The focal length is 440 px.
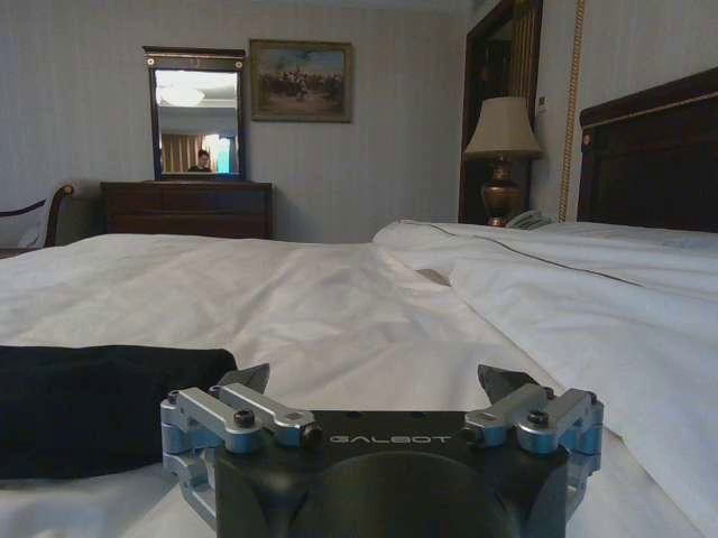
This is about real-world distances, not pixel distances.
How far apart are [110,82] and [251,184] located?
1.42 meters

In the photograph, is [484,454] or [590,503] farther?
[590,503]

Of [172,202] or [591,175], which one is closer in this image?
[591,175]

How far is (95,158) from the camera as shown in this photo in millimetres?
3384

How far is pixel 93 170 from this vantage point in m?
3.40

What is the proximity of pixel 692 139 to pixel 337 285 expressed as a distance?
1.44 metres

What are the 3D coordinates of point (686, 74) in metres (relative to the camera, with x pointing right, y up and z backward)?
(1.157, 0.692, -1.520)

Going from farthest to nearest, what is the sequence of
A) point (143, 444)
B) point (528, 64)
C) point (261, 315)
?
1. point (528, 64)
2. point (261, 315)
3. point (143, 444)

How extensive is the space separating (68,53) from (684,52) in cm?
379.8

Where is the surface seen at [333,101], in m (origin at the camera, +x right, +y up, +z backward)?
(-0.164, 1.381, -3.533)

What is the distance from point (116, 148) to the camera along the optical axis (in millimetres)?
3389

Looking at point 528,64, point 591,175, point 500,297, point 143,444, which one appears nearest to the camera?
point 143,444

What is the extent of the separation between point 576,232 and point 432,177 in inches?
91.29

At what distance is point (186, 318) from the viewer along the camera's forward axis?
24.08 inches

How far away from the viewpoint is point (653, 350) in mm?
337

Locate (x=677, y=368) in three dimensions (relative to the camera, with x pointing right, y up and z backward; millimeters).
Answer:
(229, -68, -310)

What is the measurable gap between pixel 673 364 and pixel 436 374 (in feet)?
0.60

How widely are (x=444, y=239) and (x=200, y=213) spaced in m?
2.46

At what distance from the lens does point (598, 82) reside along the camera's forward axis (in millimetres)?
1977

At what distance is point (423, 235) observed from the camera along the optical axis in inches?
44.57

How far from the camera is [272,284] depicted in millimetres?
789

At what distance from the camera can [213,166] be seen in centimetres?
348.0

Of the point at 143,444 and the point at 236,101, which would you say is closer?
the point at 143,444
